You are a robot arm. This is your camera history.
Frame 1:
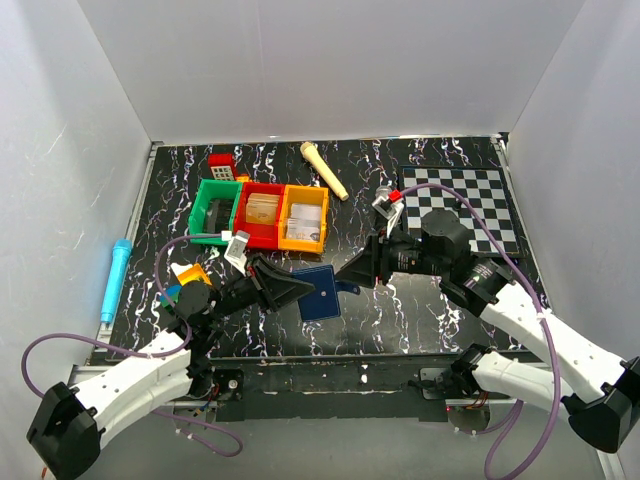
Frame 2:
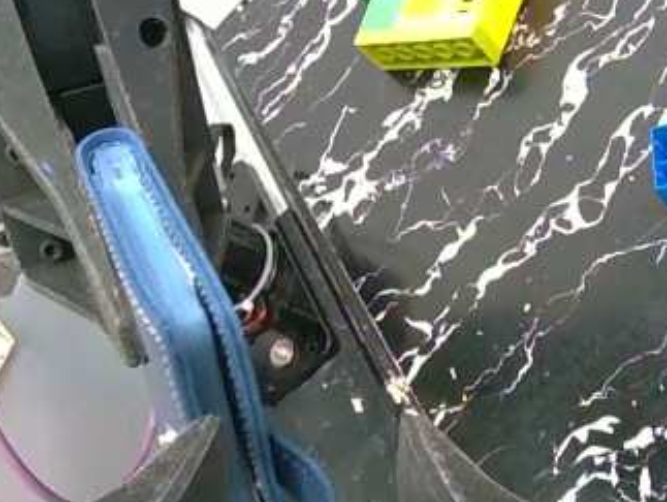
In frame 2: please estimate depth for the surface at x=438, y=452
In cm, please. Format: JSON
{"value_cm": 11.9}
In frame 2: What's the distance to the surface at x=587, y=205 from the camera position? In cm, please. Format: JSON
{"value_cm": 43.1}
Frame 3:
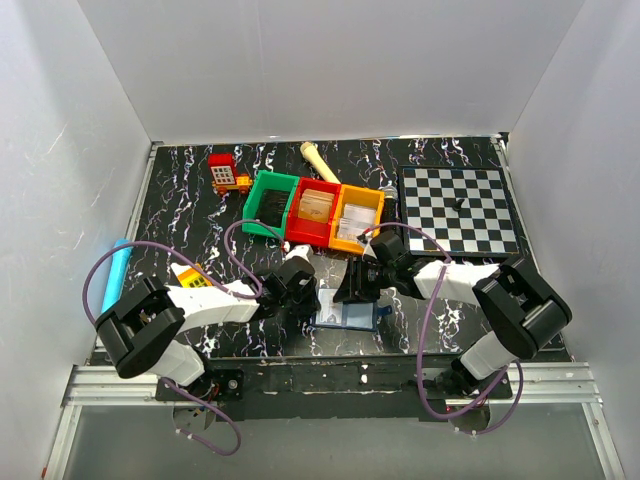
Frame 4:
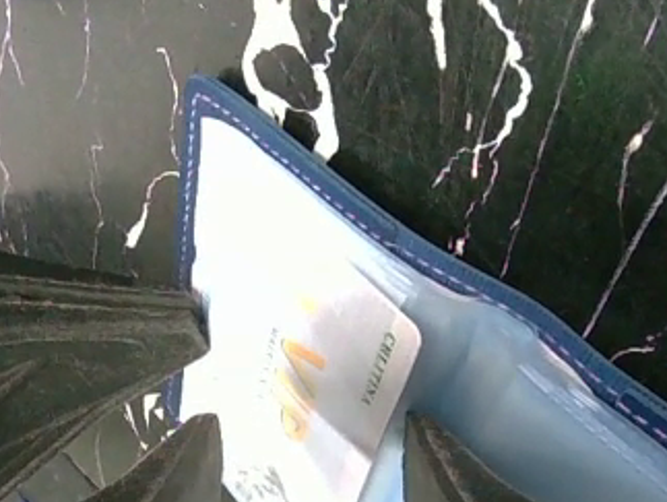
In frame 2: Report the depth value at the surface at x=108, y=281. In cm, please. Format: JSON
{"value_cm": 18.3}
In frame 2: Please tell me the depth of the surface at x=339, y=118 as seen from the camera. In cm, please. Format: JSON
{"value_cm": 58.4}
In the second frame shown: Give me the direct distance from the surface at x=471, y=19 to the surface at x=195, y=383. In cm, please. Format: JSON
{"value_cm": 39.2}
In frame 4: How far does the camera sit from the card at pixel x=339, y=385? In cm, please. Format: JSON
{"value_cm": 15.1}
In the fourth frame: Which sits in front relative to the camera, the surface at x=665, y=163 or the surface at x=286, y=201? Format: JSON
{"value": "surface at x=665, y=163"}
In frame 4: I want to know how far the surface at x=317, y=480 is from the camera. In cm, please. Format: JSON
{"value_cm": 16.6}
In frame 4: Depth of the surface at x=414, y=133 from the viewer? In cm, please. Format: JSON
{"value_cm": 13.5}
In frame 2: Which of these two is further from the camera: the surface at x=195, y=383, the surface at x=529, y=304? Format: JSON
{"value": "surface at x=529, y=304"}
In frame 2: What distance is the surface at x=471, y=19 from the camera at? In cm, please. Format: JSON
{"value_cm": 48.4}
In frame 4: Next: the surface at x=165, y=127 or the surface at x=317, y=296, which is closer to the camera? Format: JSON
{"value": "surface at x=317, y=296"}
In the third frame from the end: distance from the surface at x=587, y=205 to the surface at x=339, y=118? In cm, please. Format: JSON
{"value_cm": 21.2}
